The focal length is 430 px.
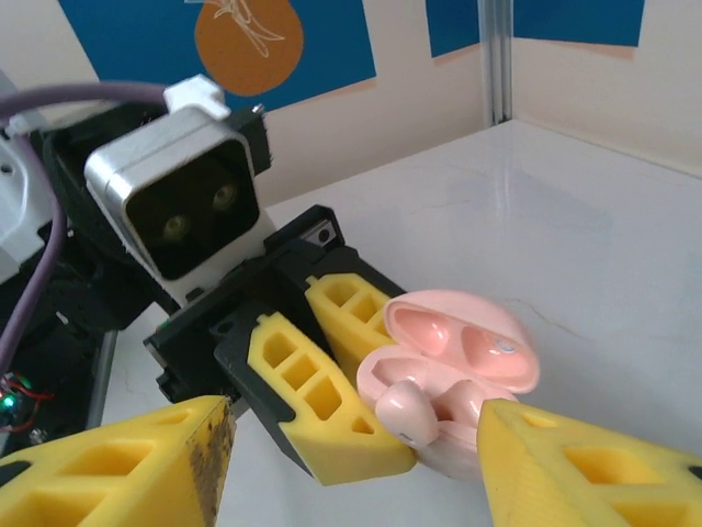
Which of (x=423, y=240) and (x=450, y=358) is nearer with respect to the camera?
(x=450, y=358)

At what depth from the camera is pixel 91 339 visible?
0.482m

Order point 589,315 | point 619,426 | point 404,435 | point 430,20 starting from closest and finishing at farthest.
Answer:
1. point 404,435
2. point 619,426
3. point 589,315
4. point 430,20

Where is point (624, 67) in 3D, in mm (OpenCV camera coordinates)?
(369, -259, 567)

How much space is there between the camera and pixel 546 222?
49.9cm

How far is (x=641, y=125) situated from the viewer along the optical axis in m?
0.573

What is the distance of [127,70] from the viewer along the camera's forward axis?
2.011ft

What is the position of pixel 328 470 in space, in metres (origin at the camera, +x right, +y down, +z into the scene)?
(-0.006, 0.065, 0.133)

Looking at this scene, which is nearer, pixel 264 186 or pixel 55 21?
pixel 55 21

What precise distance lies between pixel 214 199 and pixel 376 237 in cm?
42.7

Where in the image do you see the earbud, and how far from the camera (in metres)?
(408, 408), 0.100 metres

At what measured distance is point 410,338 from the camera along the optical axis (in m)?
0.125

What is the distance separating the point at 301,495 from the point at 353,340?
20.9 cm

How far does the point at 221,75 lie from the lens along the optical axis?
657 millimetres

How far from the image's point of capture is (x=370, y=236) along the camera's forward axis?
1.844 feet

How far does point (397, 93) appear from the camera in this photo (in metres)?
0.767

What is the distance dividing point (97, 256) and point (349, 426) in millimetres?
188

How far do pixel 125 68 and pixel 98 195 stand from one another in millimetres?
605
